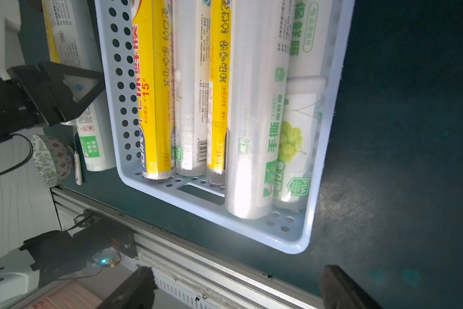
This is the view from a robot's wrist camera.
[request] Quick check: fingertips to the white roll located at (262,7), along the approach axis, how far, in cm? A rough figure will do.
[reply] 11cm
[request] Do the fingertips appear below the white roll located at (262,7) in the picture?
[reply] yes
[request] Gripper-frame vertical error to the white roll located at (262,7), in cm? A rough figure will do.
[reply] up: 12cm
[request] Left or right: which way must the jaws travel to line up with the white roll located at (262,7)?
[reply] right
